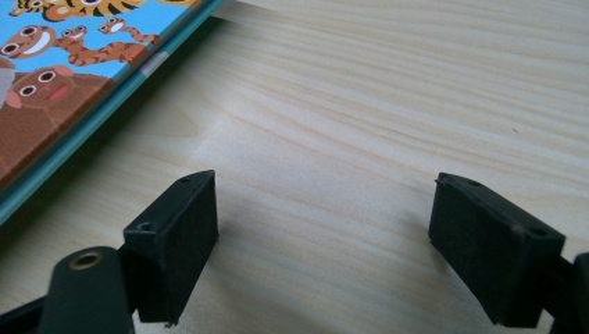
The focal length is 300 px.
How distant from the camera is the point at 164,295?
61 millimetres

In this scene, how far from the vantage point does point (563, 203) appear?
0.352ft

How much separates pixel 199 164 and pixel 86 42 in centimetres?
5.8

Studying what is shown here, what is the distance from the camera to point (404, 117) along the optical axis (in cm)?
12.8

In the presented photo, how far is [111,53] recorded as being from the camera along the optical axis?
10.3 cm

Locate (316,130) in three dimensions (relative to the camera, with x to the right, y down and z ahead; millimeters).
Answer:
(9, -15, 125)

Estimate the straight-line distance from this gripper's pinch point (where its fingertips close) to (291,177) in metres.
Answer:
0.010

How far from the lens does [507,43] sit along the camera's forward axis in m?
0.152

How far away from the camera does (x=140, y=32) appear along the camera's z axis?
109mm

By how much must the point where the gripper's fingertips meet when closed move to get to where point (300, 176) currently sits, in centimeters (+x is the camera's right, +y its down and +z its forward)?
(-0.6, -0.3, 0.2)

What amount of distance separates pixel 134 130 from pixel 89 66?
0.031 metres

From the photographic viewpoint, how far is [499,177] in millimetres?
113

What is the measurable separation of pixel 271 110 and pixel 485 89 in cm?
9.7

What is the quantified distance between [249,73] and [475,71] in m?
0.107

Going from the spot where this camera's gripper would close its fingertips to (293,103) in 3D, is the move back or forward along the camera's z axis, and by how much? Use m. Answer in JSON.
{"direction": "forward", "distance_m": 0.019}

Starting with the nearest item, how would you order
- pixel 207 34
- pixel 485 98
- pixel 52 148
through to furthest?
pixel 52 148
pixel 485 98
pixel 207 34

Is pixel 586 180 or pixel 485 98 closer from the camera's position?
pixel 586 180

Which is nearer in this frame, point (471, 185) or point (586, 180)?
point (471, 185)

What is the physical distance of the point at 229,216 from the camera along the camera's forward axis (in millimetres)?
106

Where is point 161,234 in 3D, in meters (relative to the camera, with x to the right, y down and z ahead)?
(-0.026, 0.013, 0.059)

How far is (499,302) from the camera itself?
64mm

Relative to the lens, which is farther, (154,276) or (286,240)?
(286,240)

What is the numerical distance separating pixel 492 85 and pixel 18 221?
19.8cm

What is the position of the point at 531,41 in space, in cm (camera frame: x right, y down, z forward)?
(12.1, -6.4, 15.2)

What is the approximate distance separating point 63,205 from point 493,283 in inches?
5.29

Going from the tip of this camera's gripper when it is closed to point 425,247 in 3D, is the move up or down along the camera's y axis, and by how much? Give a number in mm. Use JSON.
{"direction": "down", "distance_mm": 20}

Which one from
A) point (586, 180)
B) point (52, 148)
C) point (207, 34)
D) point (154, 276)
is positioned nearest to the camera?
point (154, 276)
